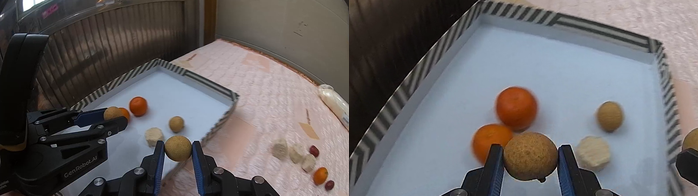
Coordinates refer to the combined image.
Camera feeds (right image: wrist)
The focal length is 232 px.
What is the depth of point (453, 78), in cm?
22.3
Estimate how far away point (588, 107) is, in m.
0.208
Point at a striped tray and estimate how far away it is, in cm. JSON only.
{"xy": [442, 43], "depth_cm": 21.2}
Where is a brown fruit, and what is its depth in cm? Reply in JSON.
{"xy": [530, 156], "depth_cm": 10.8}
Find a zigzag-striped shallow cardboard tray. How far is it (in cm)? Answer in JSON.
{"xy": [667, 92], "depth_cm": 18.9}
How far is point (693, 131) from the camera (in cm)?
11.1
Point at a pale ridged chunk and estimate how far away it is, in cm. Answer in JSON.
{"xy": [593, 152], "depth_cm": 16.1}
